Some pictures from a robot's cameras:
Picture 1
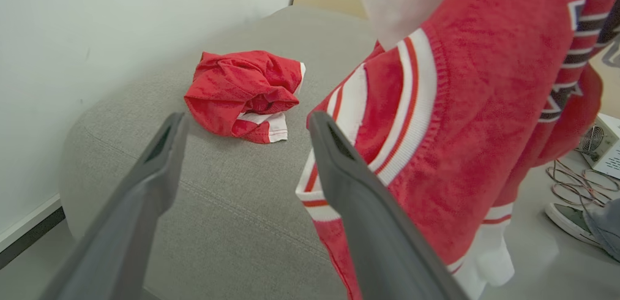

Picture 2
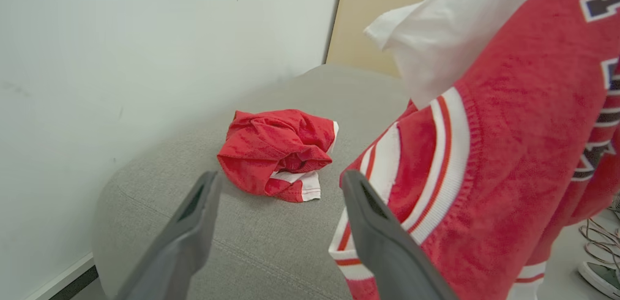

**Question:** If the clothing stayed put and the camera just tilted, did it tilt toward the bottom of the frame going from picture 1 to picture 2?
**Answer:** No

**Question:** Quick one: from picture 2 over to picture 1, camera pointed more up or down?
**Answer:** Down

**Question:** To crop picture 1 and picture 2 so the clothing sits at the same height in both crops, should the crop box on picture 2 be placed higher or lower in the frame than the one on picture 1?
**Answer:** Lower

